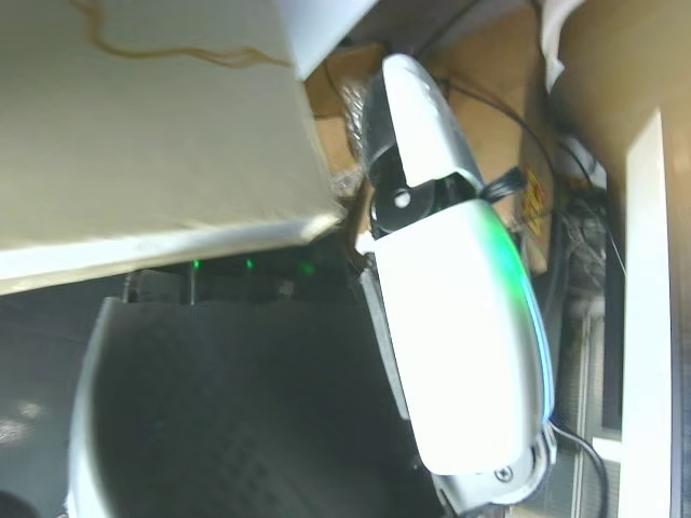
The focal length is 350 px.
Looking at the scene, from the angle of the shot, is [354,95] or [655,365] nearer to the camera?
[655,365]

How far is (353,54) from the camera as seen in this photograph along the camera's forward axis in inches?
29.95

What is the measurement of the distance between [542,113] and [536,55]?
93 mm

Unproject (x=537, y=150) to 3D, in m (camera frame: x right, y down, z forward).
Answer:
(0.314, -0.212, 0.555)

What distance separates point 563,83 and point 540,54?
61mm

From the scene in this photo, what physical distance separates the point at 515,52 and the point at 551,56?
0.063m

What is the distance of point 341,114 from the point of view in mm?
692

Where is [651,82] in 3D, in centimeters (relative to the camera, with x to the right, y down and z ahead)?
(43.7, -28.2, 45.8)

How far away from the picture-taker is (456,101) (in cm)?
60.3

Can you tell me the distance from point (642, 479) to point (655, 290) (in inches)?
9.65

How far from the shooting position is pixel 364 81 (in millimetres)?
701

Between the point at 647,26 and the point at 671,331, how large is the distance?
0.399 m

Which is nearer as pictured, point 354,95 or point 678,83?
point 678,83

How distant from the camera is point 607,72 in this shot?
486 millimetres

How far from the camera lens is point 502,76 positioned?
1.846 feet

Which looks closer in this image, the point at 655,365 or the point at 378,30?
the point at 655,365

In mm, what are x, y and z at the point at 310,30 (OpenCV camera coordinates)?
(-27, -182, 244)

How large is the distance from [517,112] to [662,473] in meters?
0.522

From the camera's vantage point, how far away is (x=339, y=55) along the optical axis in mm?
774

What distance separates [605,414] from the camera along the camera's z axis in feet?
2.173

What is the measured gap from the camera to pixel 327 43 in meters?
0.252
